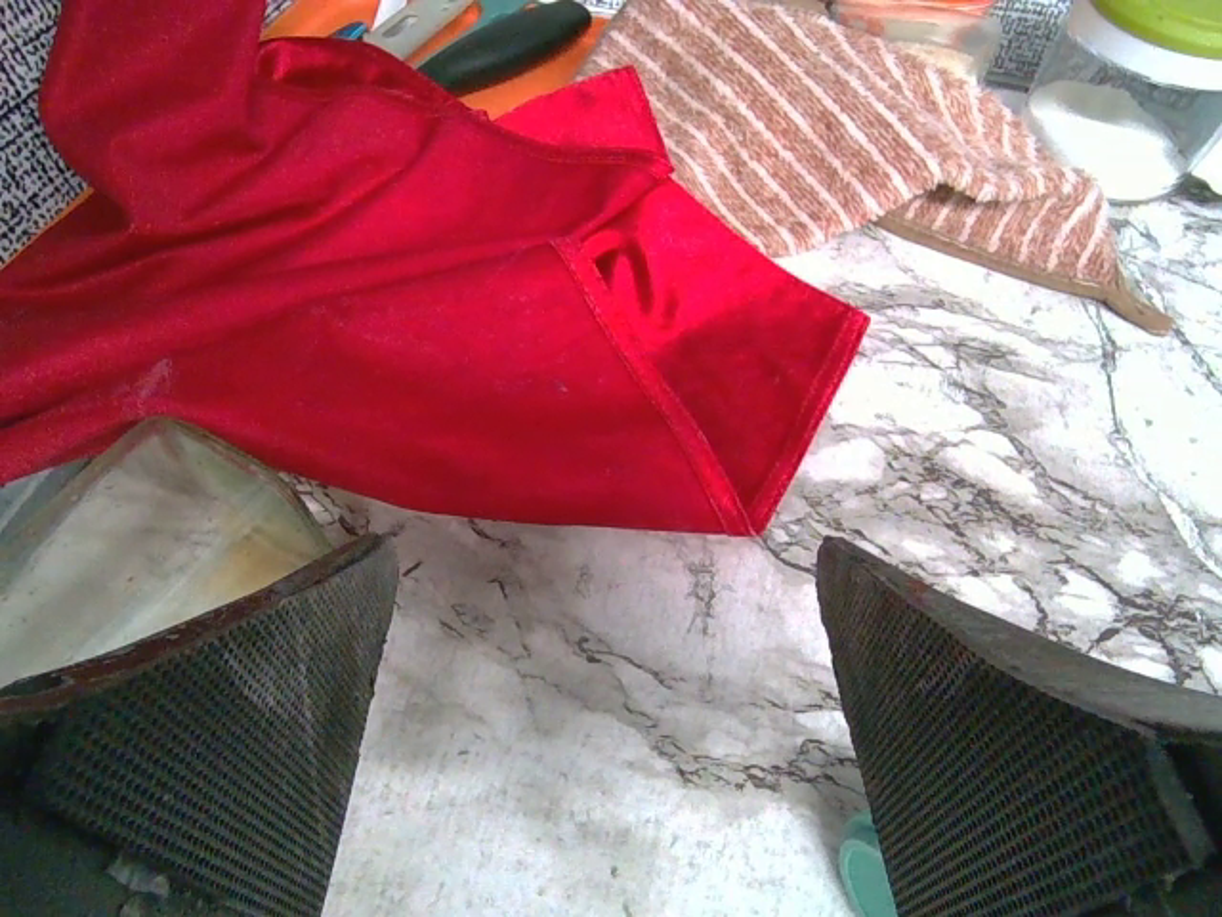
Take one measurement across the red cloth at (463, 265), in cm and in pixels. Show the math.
True size ≈ 30.3 cm
Edge pixels: (44, 233), (824, 294)
Size in the image = √((824 − 44)² + (294 − 233)²) = 782 px
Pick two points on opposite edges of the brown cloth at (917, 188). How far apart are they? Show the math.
True size ≈ 25.3 cm
Edge pixels: (599, 45), (1123, 281)
Size in the image = √((1123 − 599)² + (281 − 45)²) = 575 px
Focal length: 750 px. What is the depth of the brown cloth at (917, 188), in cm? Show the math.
Depth = focal length × true size / size in the image = 750 × 25.3 / 575 = 33.0 cm
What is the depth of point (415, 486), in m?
0.210
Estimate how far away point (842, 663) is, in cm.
13.4
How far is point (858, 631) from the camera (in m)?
0.126
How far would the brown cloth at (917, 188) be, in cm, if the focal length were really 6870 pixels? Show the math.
Depth = focal length × true size / size in the image = 6870 × 25.3 / 575 = 302.3 cm
